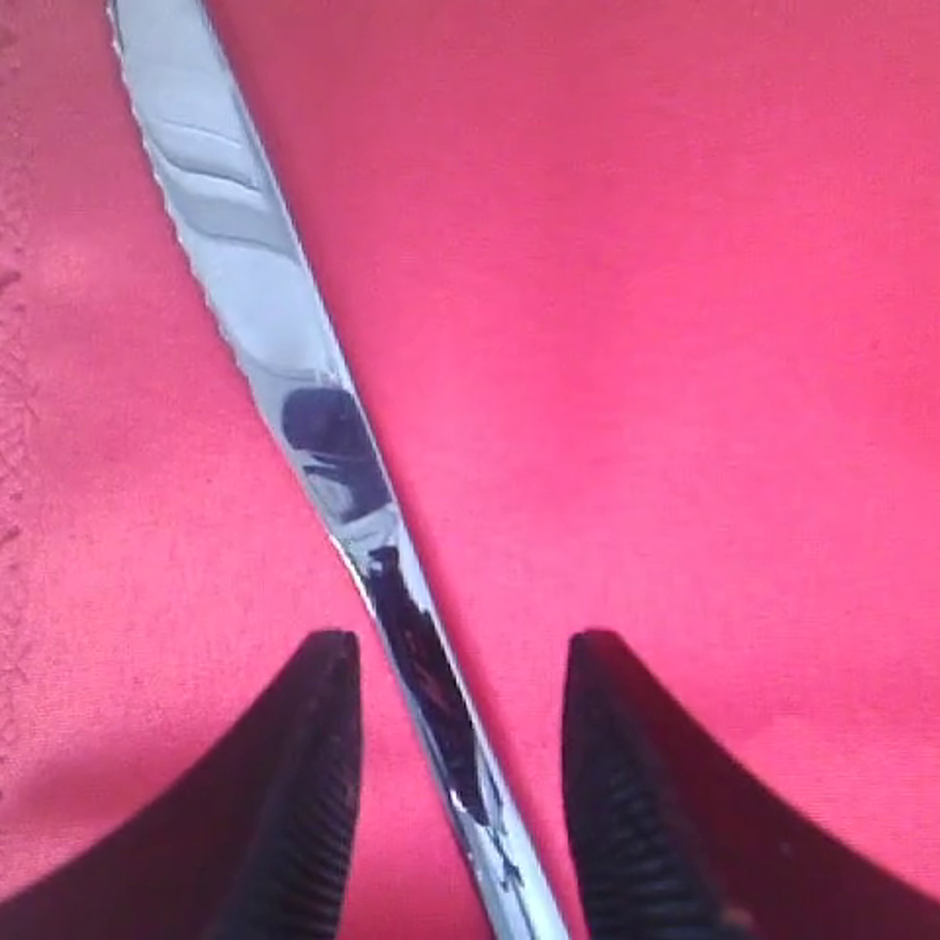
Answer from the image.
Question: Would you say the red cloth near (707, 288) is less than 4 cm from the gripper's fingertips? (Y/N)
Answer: N

